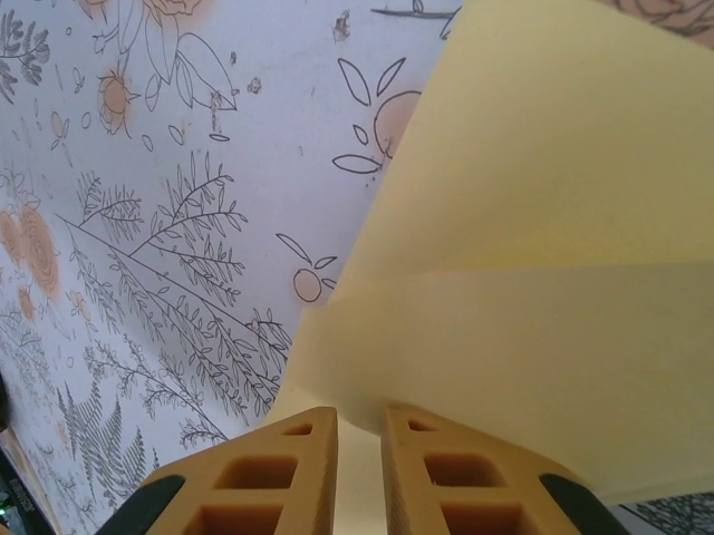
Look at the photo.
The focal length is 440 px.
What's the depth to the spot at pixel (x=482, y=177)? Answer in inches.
2.6 in
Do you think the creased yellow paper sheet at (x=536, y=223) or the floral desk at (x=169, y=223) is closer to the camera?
the creased yellow paper sheet
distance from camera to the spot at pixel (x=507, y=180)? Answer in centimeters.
6.5 cm
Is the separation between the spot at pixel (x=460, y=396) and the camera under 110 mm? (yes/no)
yes
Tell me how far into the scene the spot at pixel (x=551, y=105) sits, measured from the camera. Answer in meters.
0.059 m
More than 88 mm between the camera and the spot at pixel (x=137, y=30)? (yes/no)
yes
